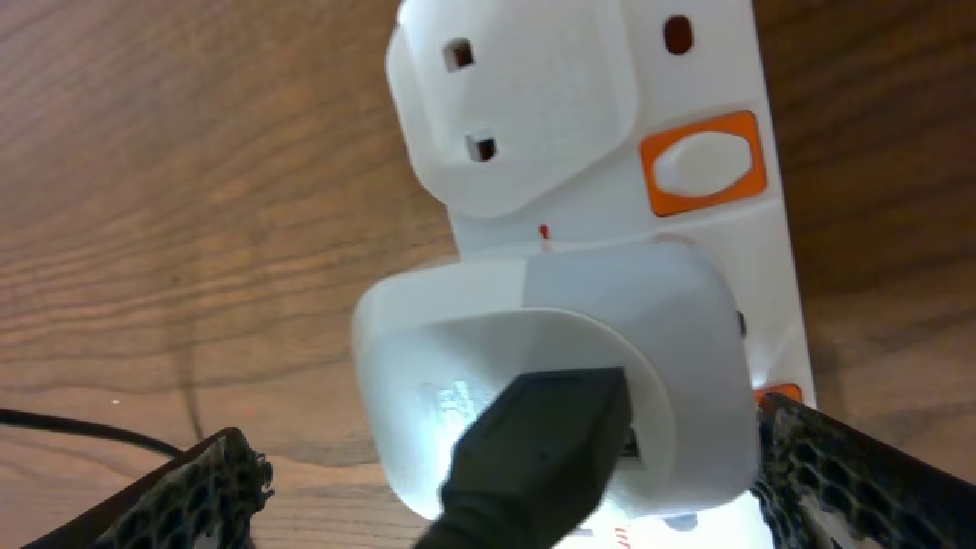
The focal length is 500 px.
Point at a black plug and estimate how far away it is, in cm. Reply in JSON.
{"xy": [537, 450], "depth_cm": 5.0}
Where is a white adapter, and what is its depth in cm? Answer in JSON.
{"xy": [584, 107], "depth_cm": 9.2}
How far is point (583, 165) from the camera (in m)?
0.095
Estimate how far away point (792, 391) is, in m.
0.099
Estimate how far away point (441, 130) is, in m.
0.102
